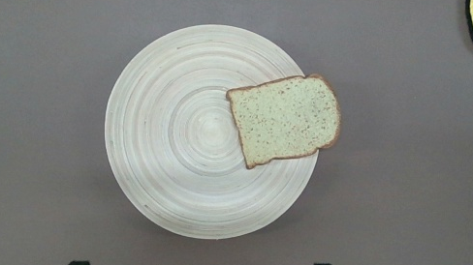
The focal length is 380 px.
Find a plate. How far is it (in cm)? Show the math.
Pixel: (173, 146)
Edge pixels: (190, 28), (226, 237)
Size in the image = sqrt((226 - 190)^2 + (237 - 28)^2) = 212 px
Real size ≈ 29.9 cm
Depth = focal length * real size / size in the image = 380 * 29.9 / 212 = 53.6 cm
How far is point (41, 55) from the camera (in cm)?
53.6
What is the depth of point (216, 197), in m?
0.548
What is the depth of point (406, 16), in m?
0.540
